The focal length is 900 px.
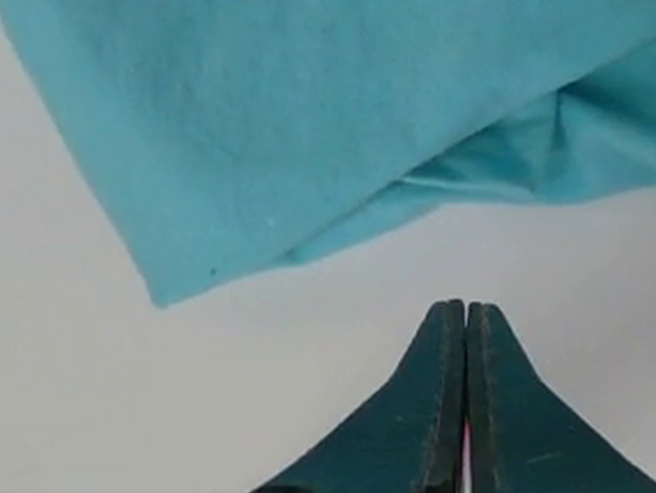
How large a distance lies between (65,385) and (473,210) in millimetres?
164

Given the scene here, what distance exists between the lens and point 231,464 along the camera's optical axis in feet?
0.97

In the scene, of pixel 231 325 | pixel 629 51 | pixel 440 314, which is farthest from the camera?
pixel 231 325

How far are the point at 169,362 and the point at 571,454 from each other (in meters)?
0.23

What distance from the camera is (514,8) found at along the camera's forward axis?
0.670ft

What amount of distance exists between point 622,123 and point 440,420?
12.8 centimetres

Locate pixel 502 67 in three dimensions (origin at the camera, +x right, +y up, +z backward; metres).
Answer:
(0.041, 0.041, -0.207)

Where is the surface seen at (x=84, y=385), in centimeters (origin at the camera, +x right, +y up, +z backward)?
(-8.1, -4.7, -31.9)

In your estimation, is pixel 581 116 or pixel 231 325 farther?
pixel 231 325

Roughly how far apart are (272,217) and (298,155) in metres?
0.02

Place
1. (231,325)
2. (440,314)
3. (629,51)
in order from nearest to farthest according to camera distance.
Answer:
(440,314), (629,51), (231,325)

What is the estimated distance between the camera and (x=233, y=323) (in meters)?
0.28

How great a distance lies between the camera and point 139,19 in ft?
0.76

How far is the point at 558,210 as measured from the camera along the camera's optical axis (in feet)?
0.74

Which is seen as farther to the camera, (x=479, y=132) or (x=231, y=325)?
(x=231, y=325)

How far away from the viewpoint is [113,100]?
23.5 centimetres

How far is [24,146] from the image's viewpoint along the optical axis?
30.5 centimetres

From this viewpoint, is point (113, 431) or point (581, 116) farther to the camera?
point (113, 431)

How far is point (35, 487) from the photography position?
1.139 feet

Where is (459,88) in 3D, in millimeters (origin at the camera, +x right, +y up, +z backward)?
(31, 37, -212)

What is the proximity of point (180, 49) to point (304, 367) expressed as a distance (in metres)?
0.10

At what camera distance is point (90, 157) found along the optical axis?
251mm

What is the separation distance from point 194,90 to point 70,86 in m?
0.04
